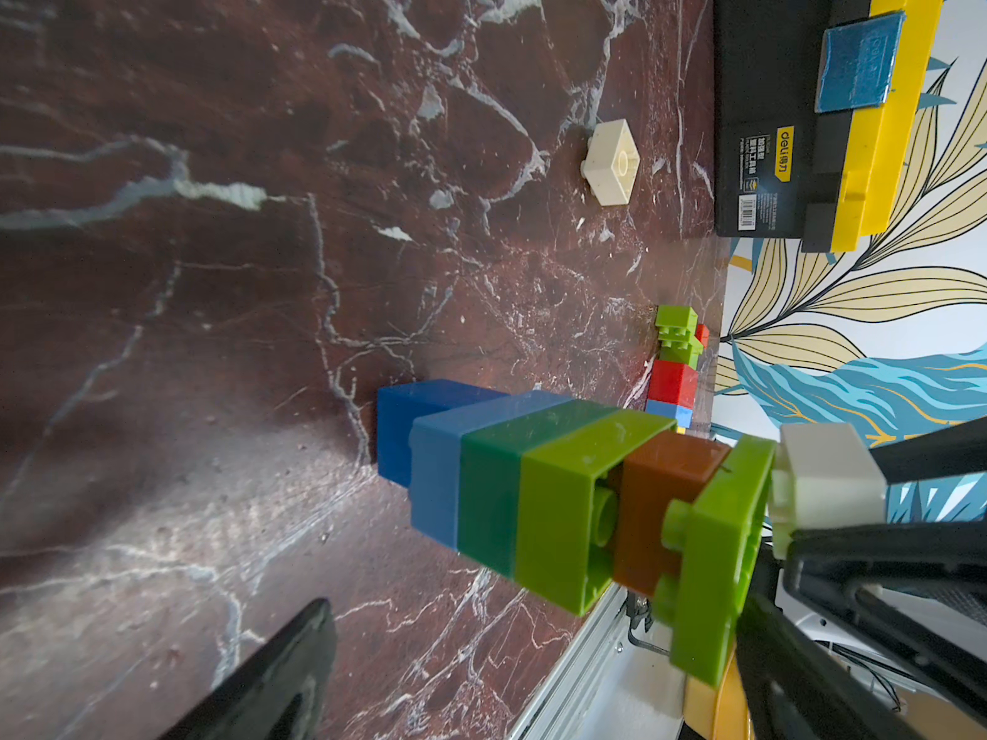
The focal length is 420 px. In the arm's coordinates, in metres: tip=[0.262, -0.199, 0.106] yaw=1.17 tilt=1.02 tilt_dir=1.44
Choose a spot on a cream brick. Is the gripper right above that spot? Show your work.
Cream brick: pixel (826, 485)
Spot straight below the gripper: (535, 613)
Error right in the picture ≈ 0.052 m
Error up in the picture ≈ 0.021 m
Picture right, in the arm's axes = (cos(yaw), sin(yaw)) = (cos(1.17), sin(1.17)) = (0.390, 0.921)
Picture up, in the arm's axes = (-sin(yaw), cos(yaw)) = (-0.921, 0.390)
Move = error right · picture right + error up · picture up = 0.052 · (0.390, 0.921) + 0.021 · (-0.921, 0.390) = (0.001, 0.056) m
Target = tip + move = (0.262, -0.199) + (0.001, 0.056) = (0.263, -0.143) m
Length of the move = √(0.001² + 0.056²) = 0.056 m
Lined up (within 0.02 m)? 0.056 ≥ 0.02, so no
